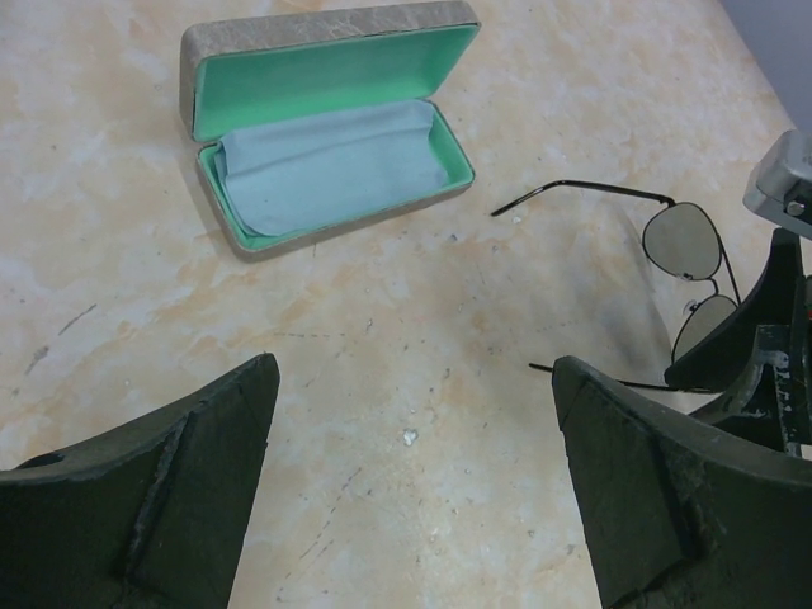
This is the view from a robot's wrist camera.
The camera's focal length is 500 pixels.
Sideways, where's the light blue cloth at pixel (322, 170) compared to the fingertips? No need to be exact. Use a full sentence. The off-center distance of the light blue cloth at pixel (322, 170) from the gripper centerline is 0.05m to the left.
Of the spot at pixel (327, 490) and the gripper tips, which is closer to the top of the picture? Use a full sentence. The gripper tips are nearer the top of the picture than the spot at pixel (327, 490).
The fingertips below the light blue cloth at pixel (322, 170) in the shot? Yes.
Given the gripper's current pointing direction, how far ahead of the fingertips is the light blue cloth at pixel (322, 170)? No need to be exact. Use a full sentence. The gripper's remaining advance to be level with the light blue cloth at pixel (322, 170) is 0.16m.
